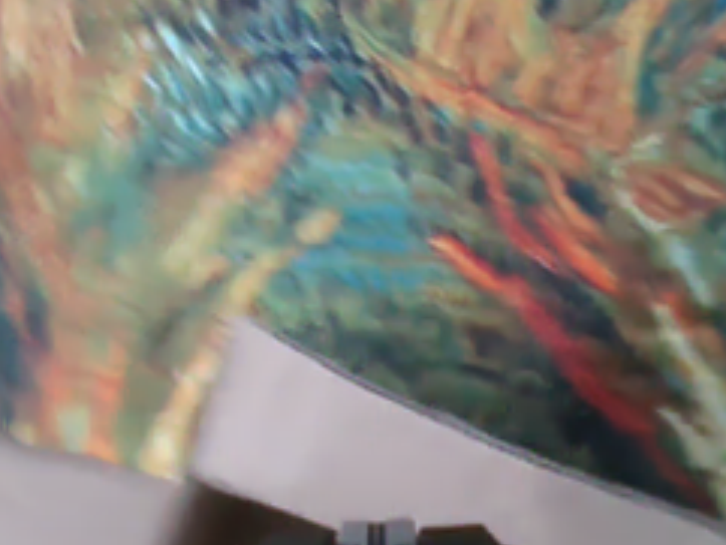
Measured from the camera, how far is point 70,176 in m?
0.49

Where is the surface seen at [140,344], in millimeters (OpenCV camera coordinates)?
(-79, 25, 491)

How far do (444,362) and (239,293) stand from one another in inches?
3.04

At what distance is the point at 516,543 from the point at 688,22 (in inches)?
8.54

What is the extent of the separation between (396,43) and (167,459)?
0.17 m

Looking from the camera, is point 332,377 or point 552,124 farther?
point 552,124

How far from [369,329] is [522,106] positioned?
0.10 metres

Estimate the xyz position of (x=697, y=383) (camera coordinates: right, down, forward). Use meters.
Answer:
(0.118, 0.039, 0.482)

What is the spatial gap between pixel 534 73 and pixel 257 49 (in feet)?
0.32

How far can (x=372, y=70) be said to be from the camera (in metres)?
0.47

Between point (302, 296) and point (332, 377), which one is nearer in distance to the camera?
point (332, 377)

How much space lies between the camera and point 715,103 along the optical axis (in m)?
0.47

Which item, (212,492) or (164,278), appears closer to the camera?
(212,492)

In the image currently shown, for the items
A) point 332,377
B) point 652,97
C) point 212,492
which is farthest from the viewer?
point 652,97

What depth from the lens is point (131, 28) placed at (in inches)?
18.75

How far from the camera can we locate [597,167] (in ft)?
1.55

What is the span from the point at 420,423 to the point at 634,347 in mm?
187

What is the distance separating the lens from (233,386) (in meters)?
0.33

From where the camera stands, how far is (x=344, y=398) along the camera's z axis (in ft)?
1.04

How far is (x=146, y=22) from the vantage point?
476mm

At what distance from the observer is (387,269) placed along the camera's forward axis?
48.4cm

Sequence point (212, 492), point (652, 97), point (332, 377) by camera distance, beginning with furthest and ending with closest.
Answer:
point (652, 97) > point (212, 492) > point (332, 377)

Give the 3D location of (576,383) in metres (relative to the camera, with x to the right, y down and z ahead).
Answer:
(0.076, 0.039, 0.485)
